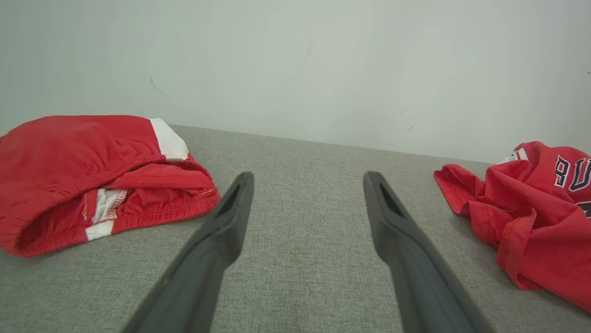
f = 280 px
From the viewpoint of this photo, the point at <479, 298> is 22 centimetres away.
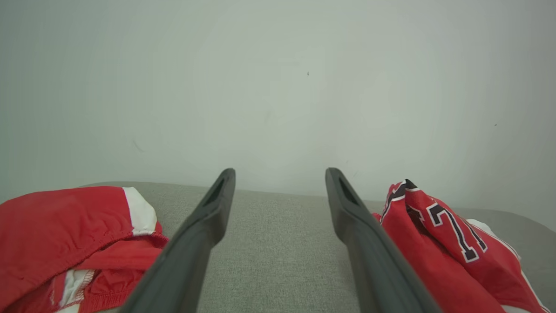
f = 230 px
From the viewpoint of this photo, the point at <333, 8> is 48 centimetres away.
